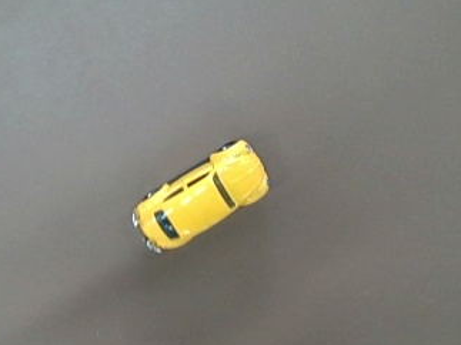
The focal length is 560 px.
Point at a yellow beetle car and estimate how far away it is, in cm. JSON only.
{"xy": [229, 181], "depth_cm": 42.1}
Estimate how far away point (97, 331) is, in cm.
46.7
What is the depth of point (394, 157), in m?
0.454
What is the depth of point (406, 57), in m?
0.436
